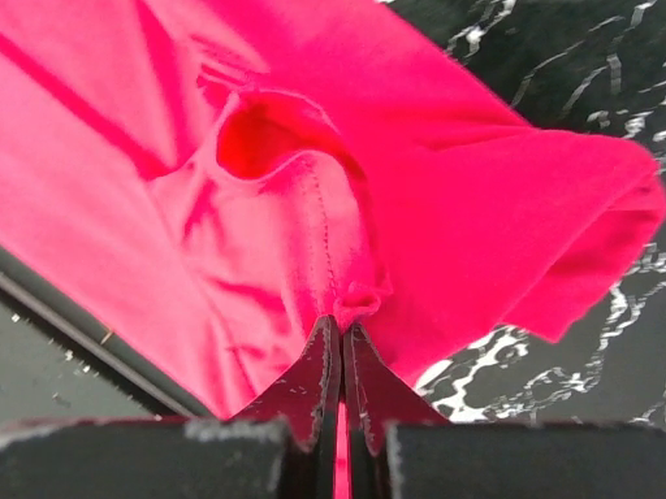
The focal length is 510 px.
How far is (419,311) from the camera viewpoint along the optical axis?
0.176 m

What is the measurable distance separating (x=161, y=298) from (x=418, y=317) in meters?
0.190

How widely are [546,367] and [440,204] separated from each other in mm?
146

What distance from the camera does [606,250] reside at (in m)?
0.226

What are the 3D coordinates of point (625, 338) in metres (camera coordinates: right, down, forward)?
(0.161, 0.049, 0.272)

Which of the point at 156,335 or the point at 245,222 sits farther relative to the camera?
the point at 156,335

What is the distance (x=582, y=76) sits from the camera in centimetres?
23.9

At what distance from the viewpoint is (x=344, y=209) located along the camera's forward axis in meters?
0.157

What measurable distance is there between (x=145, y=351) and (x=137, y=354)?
26 mm

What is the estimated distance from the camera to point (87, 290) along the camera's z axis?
12.49 inches

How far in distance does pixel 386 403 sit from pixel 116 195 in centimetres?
25.9

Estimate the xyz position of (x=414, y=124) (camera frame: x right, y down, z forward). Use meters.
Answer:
(0.035, -0.054, 0.221)

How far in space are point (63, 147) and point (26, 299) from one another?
0.373ft

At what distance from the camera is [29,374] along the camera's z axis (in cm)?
35.0

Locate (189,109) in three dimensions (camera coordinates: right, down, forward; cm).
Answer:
(-7.7, -7.5, 27.7)

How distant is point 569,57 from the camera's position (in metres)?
0.238

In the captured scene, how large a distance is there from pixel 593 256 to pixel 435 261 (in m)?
0.091

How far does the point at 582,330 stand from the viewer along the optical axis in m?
0.275

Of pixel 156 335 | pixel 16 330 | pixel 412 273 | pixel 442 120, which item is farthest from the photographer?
pixel 16 330

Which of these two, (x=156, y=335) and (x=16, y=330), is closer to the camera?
(x=156, y=335)

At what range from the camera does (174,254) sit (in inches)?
11.79

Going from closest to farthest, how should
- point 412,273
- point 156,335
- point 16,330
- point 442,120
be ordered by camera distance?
point 412,273 → point 442,120 → point 156,335 → point 16,330

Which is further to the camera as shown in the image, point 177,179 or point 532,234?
point 177,179
